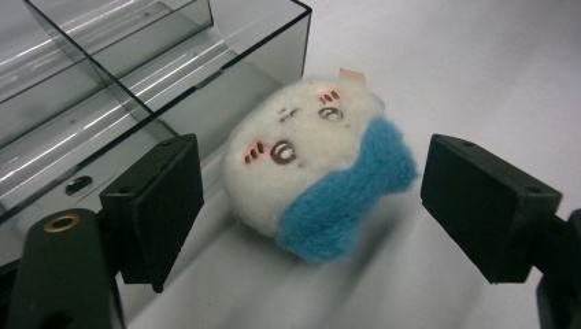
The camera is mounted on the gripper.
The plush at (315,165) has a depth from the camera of 9cm.
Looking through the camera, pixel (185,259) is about 10cm away.
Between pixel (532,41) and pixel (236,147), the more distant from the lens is pixel (532,41).
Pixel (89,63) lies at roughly 12cm from the camera.
